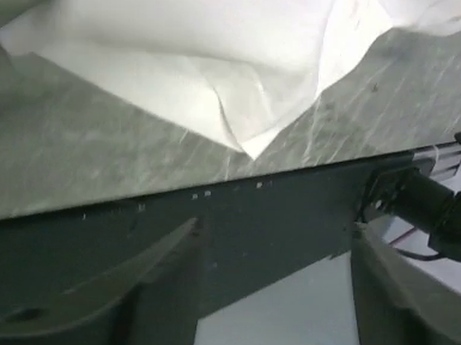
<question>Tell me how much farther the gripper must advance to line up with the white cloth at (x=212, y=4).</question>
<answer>11.4 cm</answer>
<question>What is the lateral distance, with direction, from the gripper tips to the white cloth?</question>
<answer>left 3.5 cm</answer>
